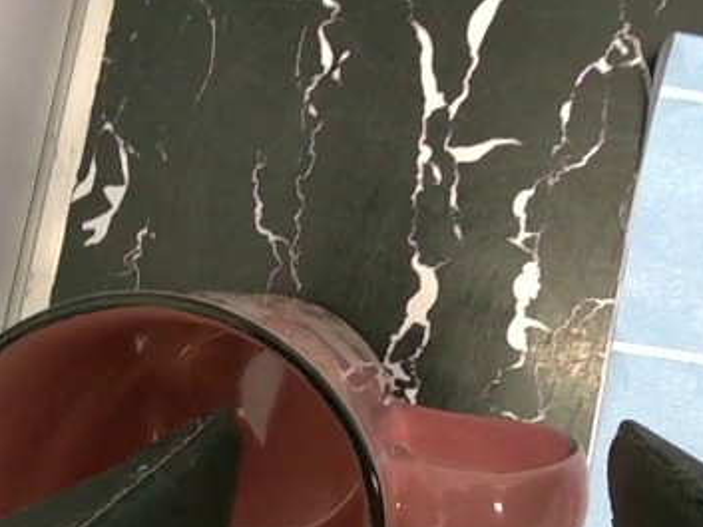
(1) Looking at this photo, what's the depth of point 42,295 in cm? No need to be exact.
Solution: 27
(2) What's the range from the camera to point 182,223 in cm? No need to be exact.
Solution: 26
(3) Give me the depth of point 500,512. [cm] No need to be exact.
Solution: 14
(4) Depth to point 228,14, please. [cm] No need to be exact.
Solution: 26
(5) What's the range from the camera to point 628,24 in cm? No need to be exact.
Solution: 25
